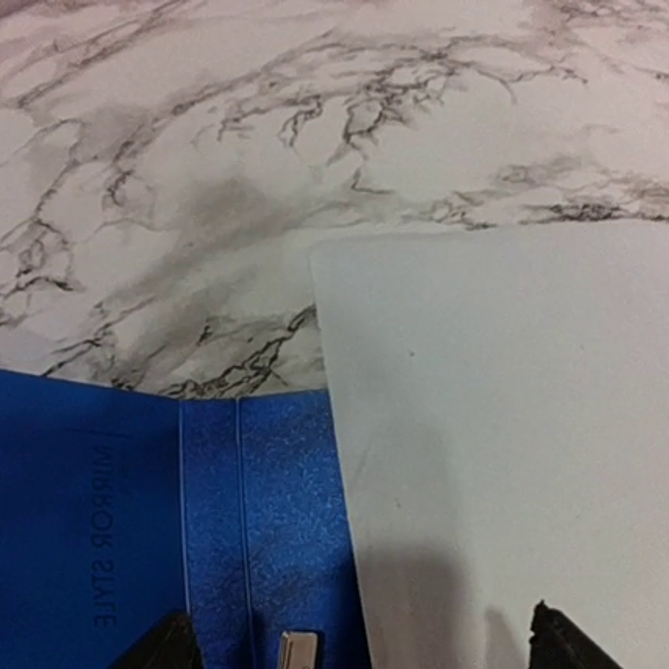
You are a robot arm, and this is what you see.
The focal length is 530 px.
Compared with the metal clip at pixel [299, 647], the jaws are further to the right in the image.
Moving the small white paper slip at pixel [580, 421] over to the glossy deep-blue plastic folder at pixel [49, 515] requires a horizontal shift in the frame to the left.
Vertical direction in the photo, the metal clip at pixel [299, 647] to the glossy deep-blue plastic folder at pixel [49, 515]: up.
